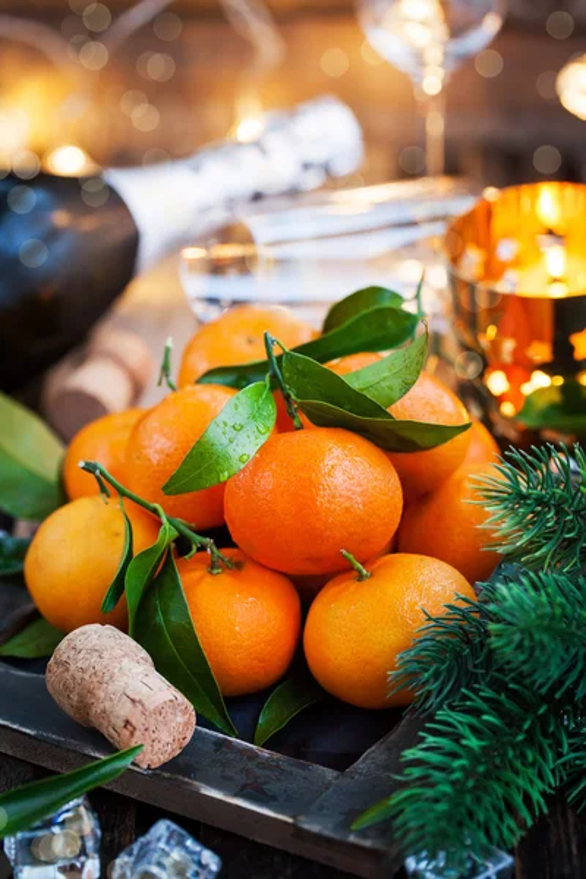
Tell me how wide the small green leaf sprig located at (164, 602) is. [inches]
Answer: 1.8
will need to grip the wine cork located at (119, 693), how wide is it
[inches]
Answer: 1.1
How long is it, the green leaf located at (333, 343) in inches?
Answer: 3.3
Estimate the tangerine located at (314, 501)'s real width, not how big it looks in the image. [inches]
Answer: 2.3
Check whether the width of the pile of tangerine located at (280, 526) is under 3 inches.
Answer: no
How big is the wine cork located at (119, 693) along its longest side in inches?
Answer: 2.0
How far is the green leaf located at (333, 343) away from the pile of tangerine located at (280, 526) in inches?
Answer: 3.7
